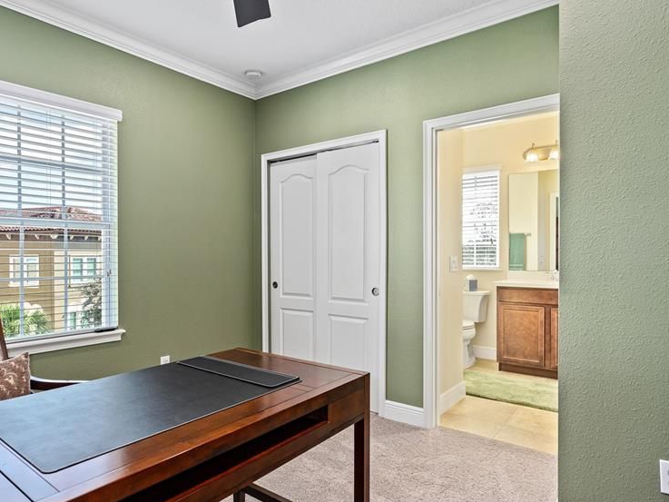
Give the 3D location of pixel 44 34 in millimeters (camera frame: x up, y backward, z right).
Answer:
(1359, -2711, -1823)

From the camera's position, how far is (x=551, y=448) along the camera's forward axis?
121 inches

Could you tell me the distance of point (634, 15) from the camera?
1.95 m

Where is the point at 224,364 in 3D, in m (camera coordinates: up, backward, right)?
(-0.47, -1.88, -0.46)

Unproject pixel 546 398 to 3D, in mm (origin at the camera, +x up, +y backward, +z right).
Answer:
(-1222, -4058, 1732)

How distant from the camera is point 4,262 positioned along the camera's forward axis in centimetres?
256

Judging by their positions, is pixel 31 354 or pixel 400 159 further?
pixel 400 159

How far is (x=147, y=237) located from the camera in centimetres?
333

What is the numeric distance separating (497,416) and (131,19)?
385cm

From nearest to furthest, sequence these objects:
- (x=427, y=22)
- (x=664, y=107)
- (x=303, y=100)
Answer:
(x=664, y=107), (x=427, y=22), (x=303, y=100)

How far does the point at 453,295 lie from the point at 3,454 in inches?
128

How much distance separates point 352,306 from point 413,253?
67 centimetres

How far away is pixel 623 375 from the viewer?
1.99 meters

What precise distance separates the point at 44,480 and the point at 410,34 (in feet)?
10.8

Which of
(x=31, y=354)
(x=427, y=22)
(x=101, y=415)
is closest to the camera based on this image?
(x=101, y=415)

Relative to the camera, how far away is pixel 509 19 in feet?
9.72

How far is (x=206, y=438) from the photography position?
1154 mm

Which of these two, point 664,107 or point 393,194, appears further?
point 393,194

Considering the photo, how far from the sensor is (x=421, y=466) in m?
2.75

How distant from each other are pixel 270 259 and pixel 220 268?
1.64 ft

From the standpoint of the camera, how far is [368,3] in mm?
2852

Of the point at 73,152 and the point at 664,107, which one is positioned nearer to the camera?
the point at 664,107

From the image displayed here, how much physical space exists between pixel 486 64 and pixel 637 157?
1407 mm
